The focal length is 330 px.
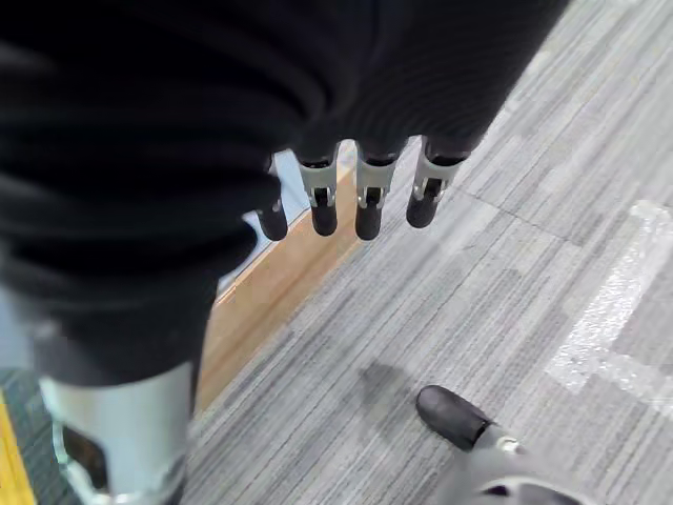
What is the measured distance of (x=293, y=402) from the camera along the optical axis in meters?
0.625

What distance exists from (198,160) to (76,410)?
0.079m

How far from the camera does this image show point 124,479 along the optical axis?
11.2cm

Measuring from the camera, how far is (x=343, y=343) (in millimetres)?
646

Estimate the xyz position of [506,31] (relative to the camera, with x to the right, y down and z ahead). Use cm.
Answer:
(3.5, -4.4, 6.1)

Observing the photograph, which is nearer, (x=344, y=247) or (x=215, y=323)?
(x=215, y=323)

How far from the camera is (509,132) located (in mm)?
741

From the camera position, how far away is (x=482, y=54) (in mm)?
66

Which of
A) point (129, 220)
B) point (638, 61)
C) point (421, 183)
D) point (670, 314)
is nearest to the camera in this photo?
point (129, 220)

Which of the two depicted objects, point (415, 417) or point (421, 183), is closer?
point (421, 183)

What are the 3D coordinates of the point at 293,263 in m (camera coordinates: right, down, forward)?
(-0.048, -0.010, 0.608)

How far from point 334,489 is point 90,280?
1.951 ft

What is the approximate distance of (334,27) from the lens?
0.182ft

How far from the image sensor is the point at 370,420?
0.578 metres

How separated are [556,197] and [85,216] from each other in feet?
2.561

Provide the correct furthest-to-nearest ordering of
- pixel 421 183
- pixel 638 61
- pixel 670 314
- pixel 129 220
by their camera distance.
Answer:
pixel 638 61, pixel 670 314, pixel 421 183, pixel 129 220

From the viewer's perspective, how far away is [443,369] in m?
0.579

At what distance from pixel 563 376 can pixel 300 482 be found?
46.3 centimetres

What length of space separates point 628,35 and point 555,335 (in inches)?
30.37

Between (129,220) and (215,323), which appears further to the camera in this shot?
(215,323)

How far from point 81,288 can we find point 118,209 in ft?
0.084

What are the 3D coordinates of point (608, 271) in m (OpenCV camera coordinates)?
(0.494, 0.005, 0.569)

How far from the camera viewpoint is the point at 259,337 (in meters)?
0.652
